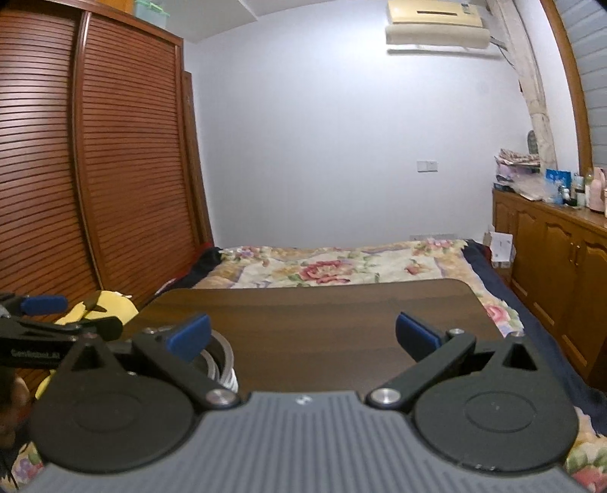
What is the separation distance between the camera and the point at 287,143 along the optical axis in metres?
2.15

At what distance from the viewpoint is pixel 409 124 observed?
1.90 m

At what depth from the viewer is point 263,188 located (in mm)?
2292

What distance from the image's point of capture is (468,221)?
6.564 feet

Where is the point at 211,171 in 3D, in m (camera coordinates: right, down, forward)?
(-0.832, -0.686, 2.348)

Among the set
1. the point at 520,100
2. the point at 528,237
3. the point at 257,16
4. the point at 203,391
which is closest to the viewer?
the point at 203,391

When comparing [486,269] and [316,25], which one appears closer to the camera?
[486,269]

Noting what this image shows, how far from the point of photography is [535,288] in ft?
4.21

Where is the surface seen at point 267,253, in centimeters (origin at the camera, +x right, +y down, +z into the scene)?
(-21.1, 2.7, 159.2)

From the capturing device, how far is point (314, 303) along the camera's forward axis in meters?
0.49

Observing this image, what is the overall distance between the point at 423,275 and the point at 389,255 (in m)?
0.30

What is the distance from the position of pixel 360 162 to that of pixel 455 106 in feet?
3.05

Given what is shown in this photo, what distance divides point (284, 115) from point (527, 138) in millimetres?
2058

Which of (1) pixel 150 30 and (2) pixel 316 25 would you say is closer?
(1) pixel 150 30

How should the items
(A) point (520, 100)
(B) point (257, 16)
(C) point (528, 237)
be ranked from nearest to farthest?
(C) point (528, 237), (A) point (520, 100), (B) point (257, 16)

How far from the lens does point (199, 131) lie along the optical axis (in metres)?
2.26

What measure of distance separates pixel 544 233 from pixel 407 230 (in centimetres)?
112.9

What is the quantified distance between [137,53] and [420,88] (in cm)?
193.6

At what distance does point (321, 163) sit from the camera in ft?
7.01

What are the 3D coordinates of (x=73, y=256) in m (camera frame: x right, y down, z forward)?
(-0.795, 0.030, 0.719)

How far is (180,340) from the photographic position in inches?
3.57

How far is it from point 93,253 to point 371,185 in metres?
1.90

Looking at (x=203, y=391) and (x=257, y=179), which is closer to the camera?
(x=203, y=391)
